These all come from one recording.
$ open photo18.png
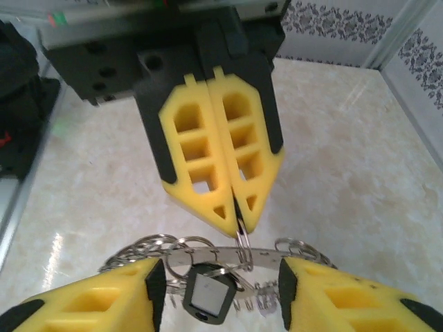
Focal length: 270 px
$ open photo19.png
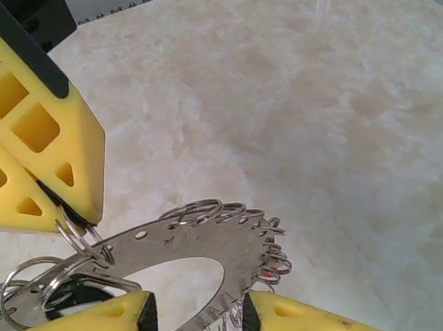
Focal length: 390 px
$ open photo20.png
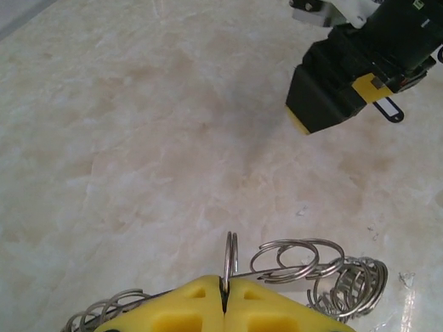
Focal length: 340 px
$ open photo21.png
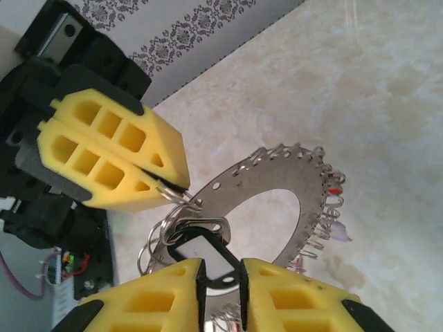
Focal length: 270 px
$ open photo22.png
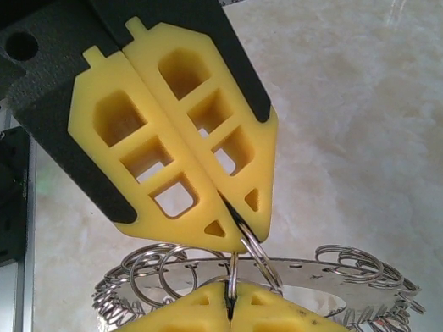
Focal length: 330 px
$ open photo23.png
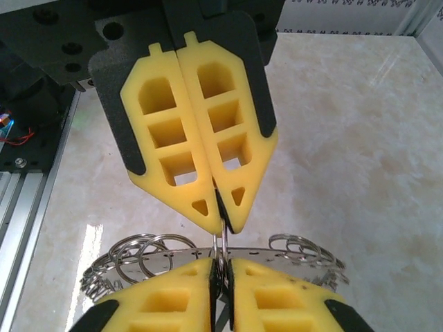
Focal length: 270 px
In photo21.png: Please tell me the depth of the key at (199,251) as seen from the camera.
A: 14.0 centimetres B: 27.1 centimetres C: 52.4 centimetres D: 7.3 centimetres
A

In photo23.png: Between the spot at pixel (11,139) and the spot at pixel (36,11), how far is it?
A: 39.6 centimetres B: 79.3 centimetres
A

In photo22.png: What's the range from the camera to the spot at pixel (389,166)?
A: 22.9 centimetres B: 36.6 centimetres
B

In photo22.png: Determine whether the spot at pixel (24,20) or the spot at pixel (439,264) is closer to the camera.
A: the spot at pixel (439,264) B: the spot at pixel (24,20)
B

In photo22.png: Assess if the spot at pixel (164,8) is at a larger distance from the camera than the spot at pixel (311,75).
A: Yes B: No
B

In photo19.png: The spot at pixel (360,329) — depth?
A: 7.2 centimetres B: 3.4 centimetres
A

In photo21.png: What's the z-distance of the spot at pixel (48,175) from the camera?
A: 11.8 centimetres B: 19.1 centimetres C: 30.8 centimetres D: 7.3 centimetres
A

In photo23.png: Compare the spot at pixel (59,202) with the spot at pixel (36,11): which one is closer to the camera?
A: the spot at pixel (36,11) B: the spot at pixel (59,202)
A

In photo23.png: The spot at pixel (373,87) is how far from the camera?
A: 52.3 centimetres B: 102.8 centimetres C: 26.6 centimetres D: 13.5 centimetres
A

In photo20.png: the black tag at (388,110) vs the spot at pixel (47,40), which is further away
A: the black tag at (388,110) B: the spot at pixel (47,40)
B

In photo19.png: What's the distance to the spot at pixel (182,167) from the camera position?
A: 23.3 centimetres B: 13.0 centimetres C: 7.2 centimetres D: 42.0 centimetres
D

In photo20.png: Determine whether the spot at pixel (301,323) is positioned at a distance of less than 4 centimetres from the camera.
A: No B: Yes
A

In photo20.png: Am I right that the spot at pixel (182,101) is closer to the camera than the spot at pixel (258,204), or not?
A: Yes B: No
B

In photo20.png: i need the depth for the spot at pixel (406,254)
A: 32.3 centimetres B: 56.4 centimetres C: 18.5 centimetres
A

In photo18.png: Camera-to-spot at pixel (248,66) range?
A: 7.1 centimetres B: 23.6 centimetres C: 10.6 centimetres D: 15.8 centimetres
C

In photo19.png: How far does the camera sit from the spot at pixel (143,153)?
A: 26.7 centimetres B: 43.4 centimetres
B

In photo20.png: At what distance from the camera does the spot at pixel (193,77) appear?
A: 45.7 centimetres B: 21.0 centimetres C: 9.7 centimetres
A

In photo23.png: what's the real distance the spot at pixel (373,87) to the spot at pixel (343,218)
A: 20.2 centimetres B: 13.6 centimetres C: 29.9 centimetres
C

